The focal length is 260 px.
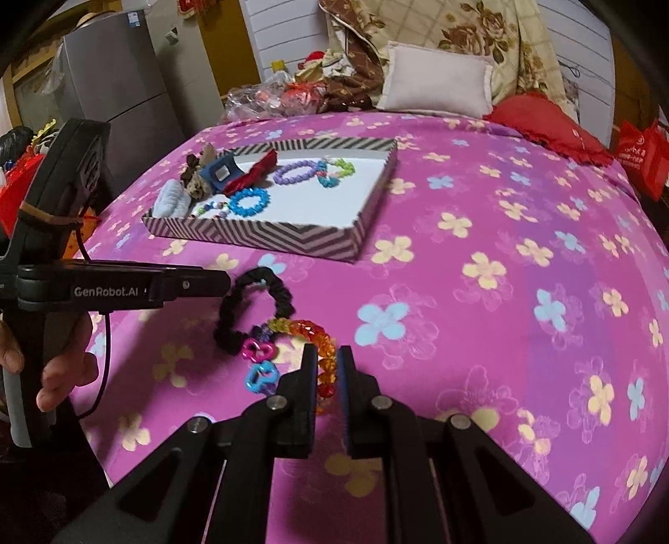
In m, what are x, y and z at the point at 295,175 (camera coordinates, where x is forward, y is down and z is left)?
(0.353, -0.165, 0.040)

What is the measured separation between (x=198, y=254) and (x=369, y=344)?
0.219m

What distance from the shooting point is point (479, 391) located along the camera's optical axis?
0.416ft

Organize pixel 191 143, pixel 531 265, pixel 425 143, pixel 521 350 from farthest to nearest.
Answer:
pixel 191 143
pixel 425 143
pixel 531 265
pixel 521 350

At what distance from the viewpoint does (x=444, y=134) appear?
0.403m

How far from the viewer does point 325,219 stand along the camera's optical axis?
26.5cm

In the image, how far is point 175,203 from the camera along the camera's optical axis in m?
0.319

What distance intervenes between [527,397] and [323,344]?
0.455 ft

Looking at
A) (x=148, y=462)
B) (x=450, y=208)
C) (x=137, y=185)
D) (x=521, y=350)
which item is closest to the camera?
(x=148, y=462)

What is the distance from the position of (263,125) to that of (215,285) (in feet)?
2.494

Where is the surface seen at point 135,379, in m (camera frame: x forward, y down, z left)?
(0.174, 0.084, 0.169)

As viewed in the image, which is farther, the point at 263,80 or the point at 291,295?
the point at 263,80

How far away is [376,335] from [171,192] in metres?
0.345

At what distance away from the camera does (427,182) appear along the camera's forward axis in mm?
289

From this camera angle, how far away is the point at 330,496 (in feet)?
0.346

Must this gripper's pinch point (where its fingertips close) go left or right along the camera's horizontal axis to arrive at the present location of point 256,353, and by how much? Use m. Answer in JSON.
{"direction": "left", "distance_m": 0.047}

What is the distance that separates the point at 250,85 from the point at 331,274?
1168 millimetres

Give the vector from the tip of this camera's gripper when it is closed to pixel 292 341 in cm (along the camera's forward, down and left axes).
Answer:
(4.7, 0.2, 2.3)

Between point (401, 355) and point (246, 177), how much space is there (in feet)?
1.059

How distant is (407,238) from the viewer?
0.742 feet

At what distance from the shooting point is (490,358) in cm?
13.8

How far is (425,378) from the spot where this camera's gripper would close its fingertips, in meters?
0.067

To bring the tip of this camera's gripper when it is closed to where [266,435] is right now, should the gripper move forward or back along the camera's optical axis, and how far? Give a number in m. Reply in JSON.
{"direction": "back", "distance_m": 0.069}

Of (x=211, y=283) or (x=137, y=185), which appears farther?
(x=137, y=185)

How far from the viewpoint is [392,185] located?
0.294 m

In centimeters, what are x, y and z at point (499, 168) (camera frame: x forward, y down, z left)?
(29.9, -18.4, -27.7)

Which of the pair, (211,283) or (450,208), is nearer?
(211,283)
